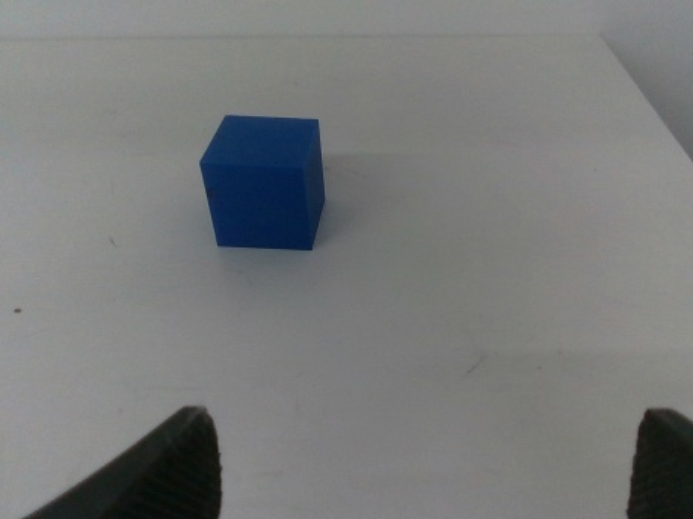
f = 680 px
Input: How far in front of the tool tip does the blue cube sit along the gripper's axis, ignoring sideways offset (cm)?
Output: About 23.2 centimeters
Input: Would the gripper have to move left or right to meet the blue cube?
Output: Left
